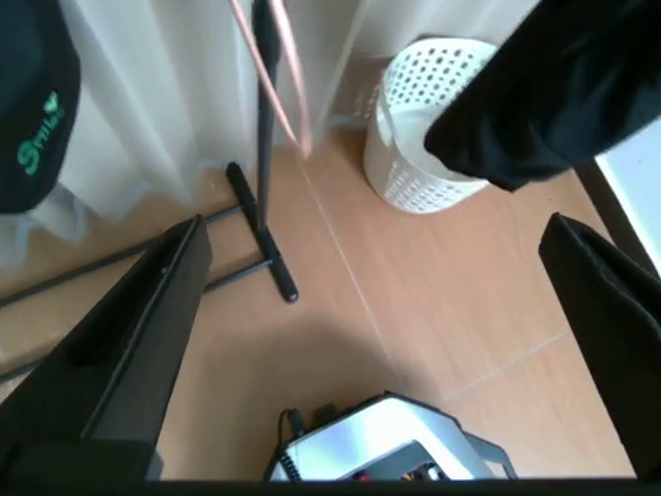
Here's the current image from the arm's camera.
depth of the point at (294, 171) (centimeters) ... 130.2
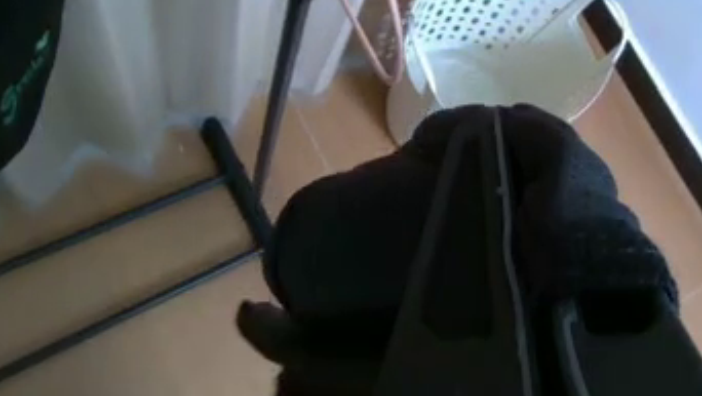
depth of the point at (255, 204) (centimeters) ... 134.4
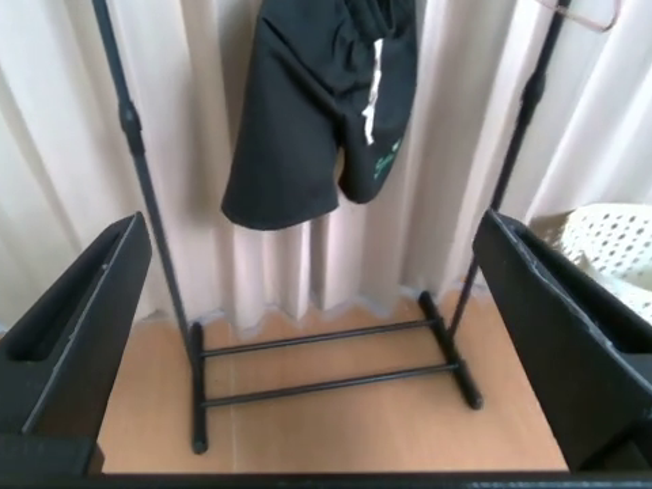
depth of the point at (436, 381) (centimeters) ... 135.4
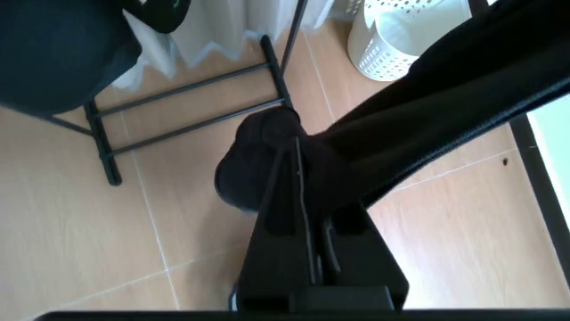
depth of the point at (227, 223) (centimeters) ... 120.4
